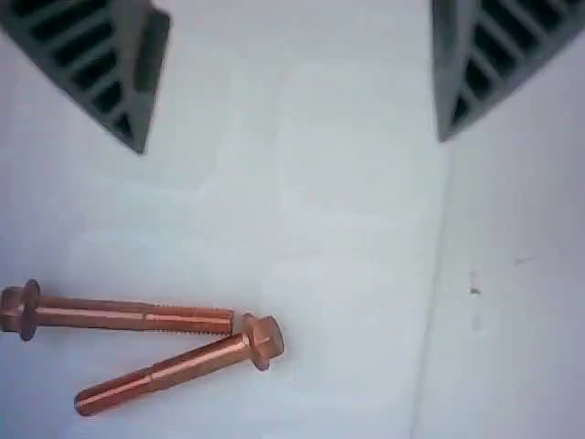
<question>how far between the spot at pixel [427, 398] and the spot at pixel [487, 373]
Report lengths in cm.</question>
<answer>I'd say 3 cm.</answer>
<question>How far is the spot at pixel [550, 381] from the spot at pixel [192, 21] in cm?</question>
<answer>~21 cm</answer>
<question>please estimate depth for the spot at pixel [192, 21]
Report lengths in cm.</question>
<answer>Depth: 18 cm.</answer>
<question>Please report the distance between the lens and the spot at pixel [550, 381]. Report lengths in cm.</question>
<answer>Looks like 17 cm.</answer>
